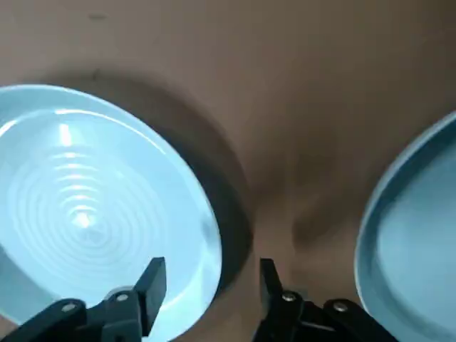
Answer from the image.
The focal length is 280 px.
Tell the distance of the fingers tips to the blue plate at [85, 214]. Reply in plain English.
Distance from the claw tips to the blue plate at [85, 214] is estimated at 9.5 centimetres.
